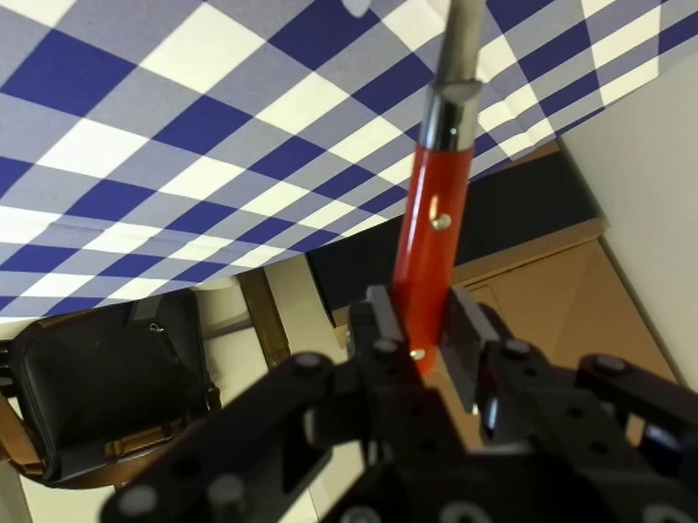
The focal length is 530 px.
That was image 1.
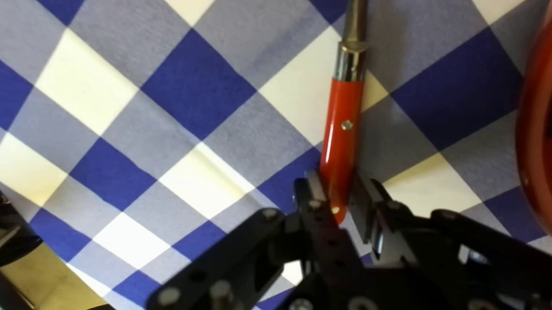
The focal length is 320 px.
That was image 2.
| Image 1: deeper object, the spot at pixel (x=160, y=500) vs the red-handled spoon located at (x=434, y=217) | the red-handled spoon located at (x=434, y=217) |
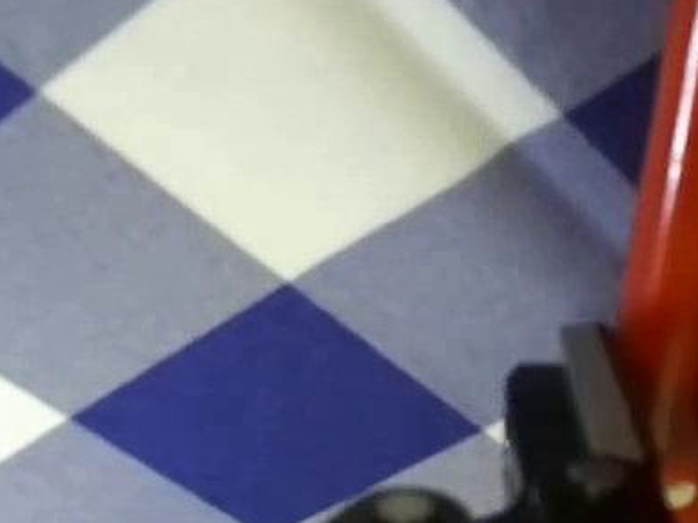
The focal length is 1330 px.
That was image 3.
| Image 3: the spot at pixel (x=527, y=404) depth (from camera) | 6.0 in |
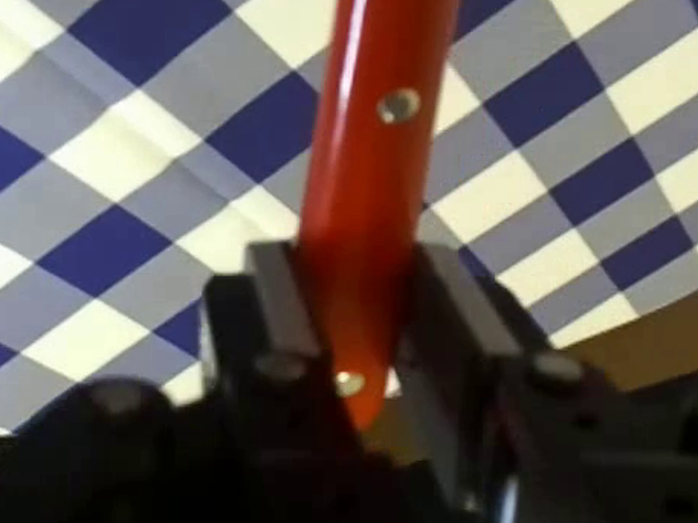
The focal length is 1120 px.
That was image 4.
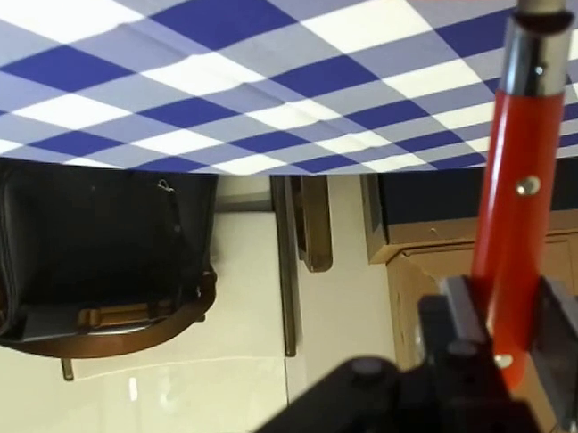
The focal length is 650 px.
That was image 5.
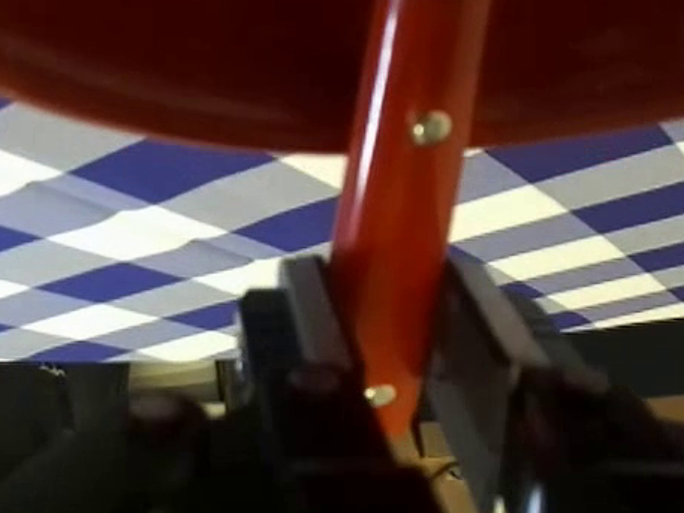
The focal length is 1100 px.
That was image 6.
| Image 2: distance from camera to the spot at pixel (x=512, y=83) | 5.5 in |
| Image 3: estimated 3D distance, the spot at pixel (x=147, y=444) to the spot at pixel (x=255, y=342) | 1.1 in |
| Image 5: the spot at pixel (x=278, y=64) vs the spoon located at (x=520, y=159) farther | the spot at pixel (x=278, y=64) |
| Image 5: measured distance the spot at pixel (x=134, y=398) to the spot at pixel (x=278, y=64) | 124.5 in |
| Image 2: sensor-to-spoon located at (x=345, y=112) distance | 5.6 in |
